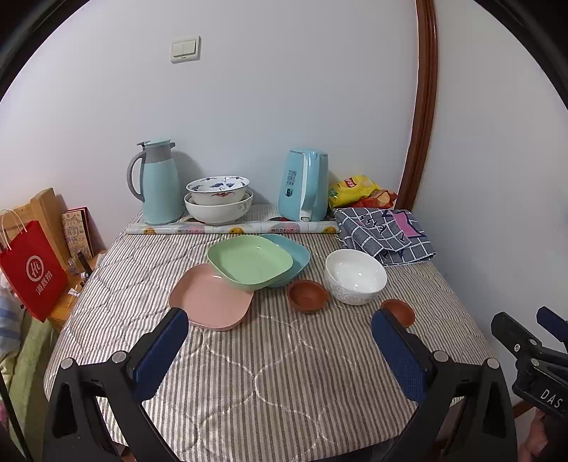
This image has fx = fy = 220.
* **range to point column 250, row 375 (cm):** 25.4
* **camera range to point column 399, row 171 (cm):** 75.2
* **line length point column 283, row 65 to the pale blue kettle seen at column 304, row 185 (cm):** 39.2
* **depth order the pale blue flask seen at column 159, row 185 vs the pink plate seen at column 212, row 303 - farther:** pale blue flask
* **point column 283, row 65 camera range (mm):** 528
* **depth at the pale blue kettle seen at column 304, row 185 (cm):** 56.4
